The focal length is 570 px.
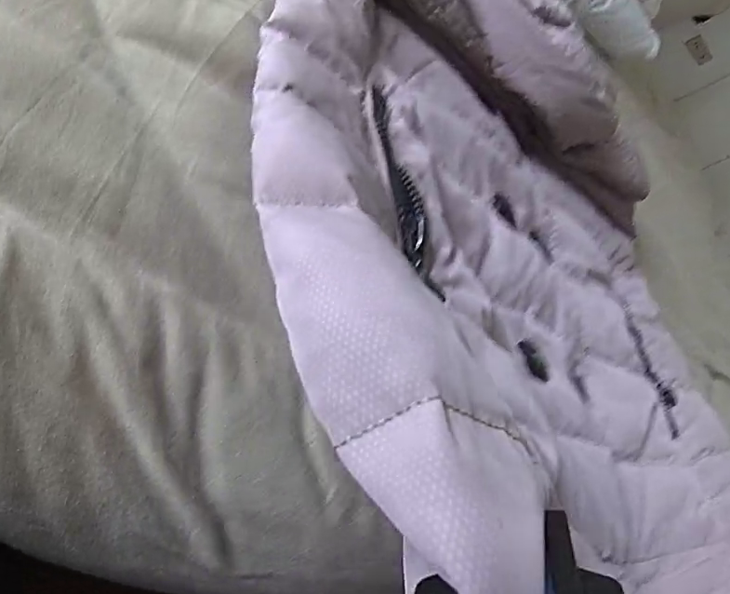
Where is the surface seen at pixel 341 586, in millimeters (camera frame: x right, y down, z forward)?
(-12, 96, 176)

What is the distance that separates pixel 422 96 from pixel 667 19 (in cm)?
215.1

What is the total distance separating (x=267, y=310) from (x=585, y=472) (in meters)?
0.187

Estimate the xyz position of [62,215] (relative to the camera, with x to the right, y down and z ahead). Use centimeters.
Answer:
(-10.4, -3.0, 17.3)

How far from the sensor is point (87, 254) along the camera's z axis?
17.4 cm

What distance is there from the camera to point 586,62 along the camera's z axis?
1.312 feet

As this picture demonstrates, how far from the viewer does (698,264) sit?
0.903 meters

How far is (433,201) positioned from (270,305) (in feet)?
0.431

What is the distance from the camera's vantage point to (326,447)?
0.608ft

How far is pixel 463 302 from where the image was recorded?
0.915 ft

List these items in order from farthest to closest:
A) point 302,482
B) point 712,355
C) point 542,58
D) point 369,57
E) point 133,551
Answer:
point 712,355 > point 542,58 > point 369,57 > point 302,482 > point 133,551

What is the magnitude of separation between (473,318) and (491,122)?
18.9 cm

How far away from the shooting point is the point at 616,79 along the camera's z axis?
1.083 metres

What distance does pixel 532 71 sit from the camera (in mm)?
394

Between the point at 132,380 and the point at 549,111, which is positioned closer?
the point at 132,380

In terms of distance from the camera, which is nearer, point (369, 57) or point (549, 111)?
point (369, 57)

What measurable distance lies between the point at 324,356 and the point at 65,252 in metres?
0.104

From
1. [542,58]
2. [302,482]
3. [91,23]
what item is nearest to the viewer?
[302,482]

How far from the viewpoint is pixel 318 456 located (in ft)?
0.598

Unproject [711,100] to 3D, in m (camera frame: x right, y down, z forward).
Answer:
(1.506, -0.967, 2.153)

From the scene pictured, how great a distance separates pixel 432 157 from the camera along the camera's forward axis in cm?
31.3

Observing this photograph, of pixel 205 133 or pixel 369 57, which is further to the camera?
pixel 369 57

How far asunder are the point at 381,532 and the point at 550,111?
0.348 meters
